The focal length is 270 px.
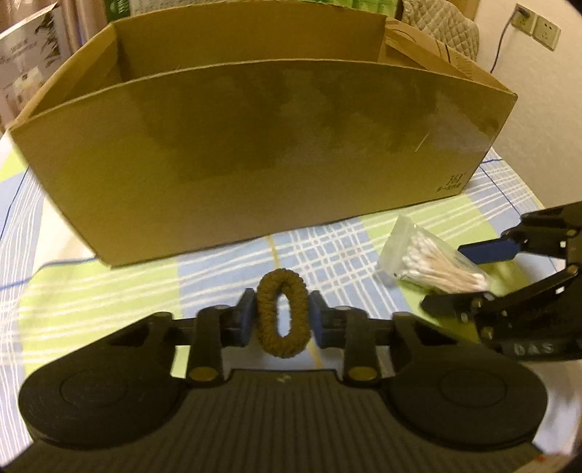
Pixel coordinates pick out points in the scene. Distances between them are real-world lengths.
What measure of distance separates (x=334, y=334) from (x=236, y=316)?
40mm

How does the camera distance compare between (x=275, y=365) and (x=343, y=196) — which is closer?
(x=275, y=365)

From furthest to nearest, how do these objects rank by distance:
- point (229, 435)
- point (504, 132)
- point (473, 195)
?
point (504, 132) → point (473, 195) → point (229, 435)

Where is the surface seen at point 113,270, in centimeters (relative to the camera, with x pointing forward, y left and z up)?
(16.9, 12.5, -2.9)

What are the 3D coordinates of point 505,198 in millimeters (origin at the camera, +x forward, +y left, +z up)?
(253, -275, 40)

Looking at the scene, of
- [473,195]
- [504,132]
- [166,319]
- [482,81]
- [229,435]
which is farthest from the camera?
[504,132]

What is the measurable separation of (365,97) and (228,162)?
2.91 inches

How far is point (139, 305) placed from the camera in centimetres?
15.8

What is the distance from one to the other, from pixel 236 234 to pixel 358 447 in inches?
6.15

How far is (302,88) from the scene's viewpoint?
0.104m

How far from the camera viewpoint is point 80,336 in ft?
0.449

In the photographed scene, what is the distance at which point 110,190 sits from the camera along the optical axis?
115mm

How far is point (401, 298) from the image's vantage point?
175 millimetres

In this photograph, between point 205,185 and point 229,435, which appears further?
point 205,185

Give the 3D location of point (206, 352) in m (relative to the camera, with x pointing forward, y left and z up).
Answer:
(0.070, 0.022, -0.035)

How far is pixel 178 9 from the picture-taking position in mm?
190

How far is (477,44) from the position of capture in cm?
54.8

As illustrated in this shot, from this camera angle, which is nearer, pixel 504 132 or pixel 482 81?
pixel 482 81

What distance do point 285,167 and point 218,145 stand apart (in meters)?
0.040

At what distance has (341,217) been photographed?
20.5cm

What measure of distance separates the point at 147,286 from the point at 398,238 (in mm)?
180

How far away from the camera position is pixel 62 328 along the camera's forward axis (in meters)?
0.136

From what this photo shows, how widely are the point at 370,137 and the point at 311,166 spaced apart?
3.8 cm
